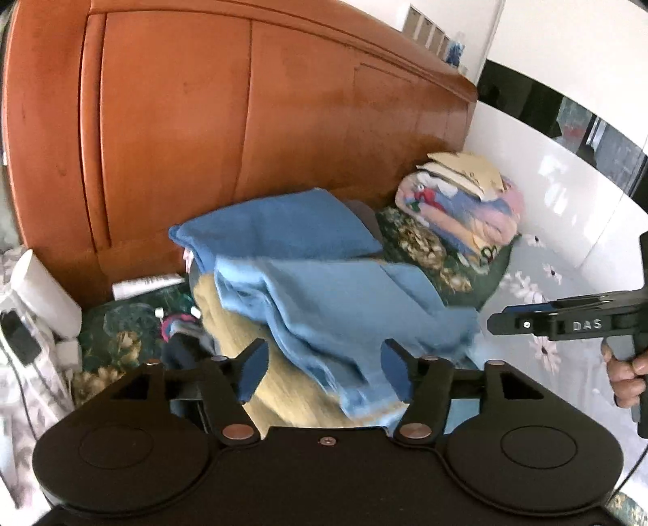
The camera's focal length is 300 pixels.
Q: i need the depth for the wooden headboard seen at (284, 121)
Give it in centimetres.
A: 53.0
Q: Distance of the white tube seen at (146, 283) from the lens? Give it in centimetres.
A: 50.5
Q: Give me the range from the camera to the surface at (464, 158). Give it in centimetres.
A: 98.1
